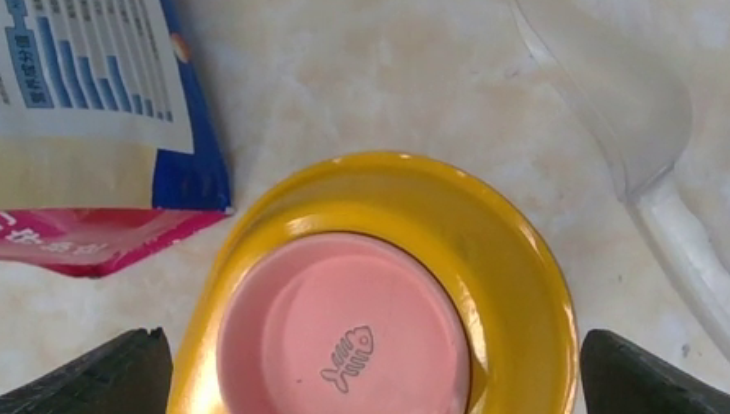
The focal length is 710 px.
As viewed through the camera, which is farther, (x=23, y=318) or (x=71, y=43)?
(x=23, y=318)

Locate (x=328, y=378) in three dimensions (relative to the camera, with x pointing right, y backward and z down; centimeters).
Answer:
(-1.9, -36.5, 9.0)

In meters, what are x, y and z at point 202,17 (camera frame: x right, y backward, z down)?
(-0.095, -0.424, -0.111)

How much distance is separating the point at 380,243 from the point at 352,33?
12.6cm

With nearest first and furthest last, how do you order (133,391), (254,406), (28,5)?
(133,391)
(28,5)
(254,406)

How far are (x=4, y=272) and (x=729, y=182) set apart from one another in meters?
0.436

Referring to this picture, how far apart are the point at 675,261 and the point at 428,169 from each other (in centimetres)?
12.9

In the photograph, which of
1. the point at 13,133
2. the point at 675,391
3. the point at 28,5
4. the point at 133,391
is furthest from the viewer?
the point at 28,5

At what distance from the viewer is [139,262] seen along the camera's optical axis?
433 mm

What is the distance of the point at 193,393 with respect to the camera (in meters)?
0.365

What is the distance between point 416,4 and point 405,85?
4.3cm

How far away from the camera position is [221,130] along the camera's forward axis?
0.416m

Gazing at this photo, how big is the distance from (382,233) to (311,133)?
0.295 ft

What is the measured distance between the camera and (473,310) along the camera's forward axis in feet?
1.031

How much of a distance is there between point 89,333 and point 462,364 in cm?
25.4

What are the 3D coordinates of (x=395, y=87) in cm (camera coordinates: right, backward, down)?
(1.6, -37.9, -6.3)

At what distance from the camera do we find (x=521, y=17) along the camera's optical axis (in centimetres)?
35.7

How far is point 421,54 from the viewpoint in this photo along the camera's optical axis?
375 millimetres

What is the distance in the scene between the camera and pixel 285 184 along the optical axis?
397 mm

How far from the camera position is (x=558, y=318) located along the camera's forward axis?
338 millimetres

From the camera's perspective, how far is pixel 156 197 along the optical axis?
0.349 meters

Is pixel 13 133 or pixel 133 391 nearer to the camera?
pixel 133 391

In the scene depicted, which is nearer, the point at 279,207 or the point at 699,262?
the point at 699,262
